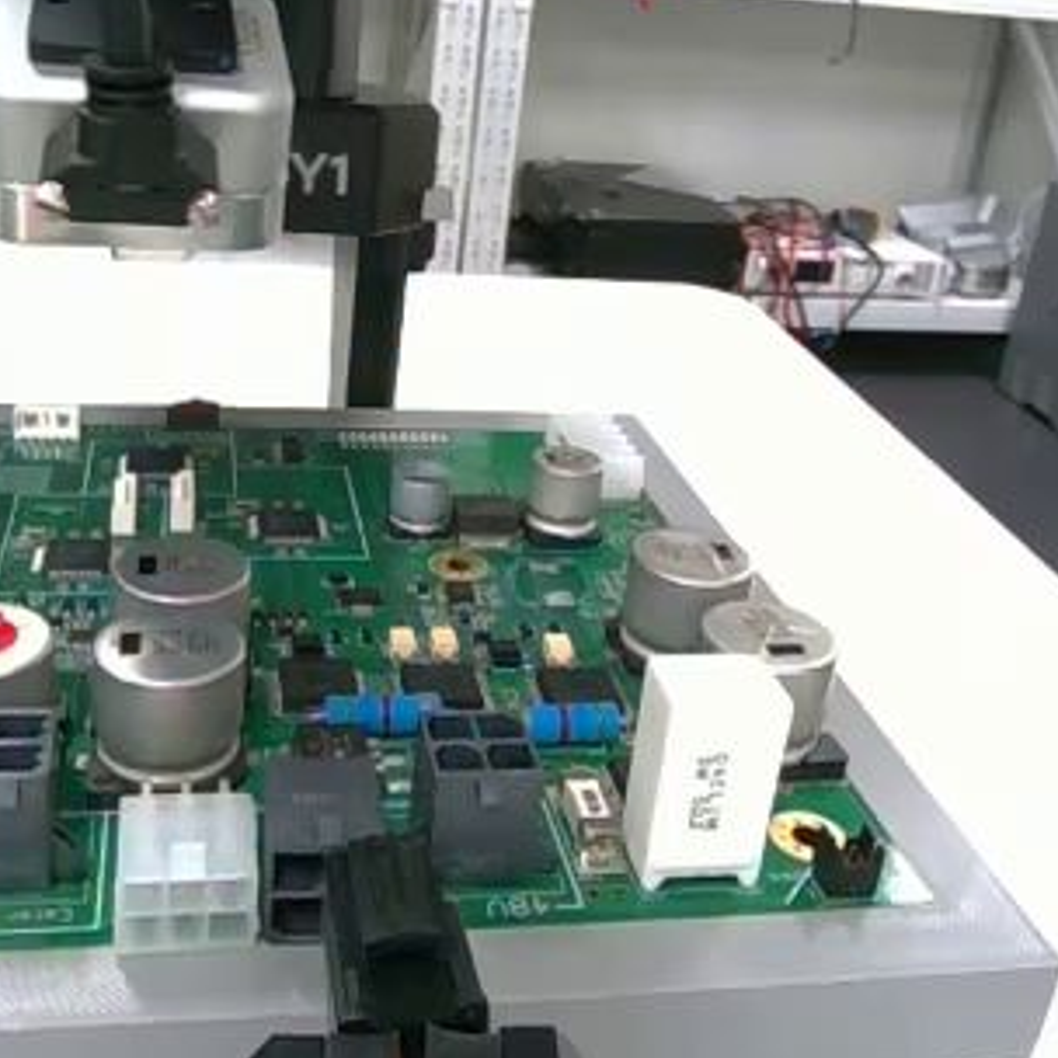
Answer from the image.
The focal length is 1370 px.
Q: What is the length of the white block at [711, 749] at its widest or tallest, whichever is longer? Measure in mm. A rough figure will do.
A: 25
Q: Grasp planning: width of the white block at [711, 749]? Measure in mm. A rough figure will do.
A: 16
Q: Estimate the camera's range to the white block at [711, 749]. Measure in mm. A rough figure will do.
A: 149
